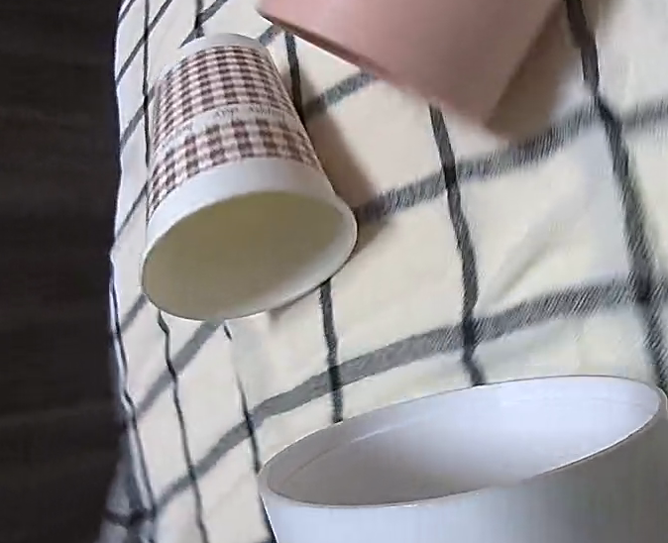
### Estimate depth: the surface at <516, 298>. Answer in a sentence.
From the viewpoint of this photo, the surface at <516, 298> is 172 millimeters away.

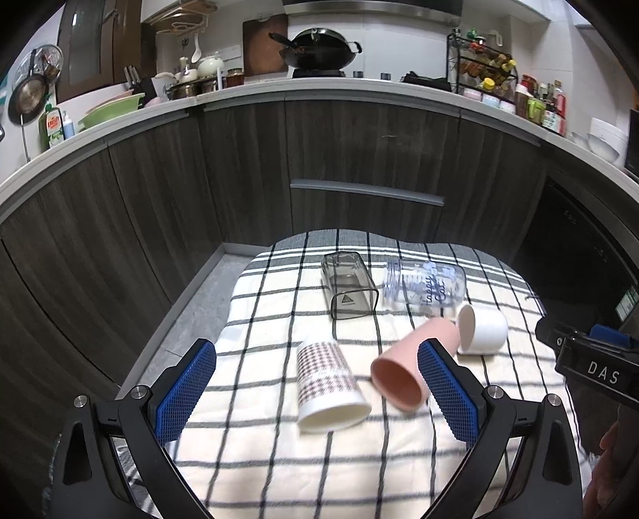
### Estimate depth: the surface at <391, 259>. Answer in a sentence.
From the viewpoint of this photo, the surface at <391, 259> is 452 millimeters away.

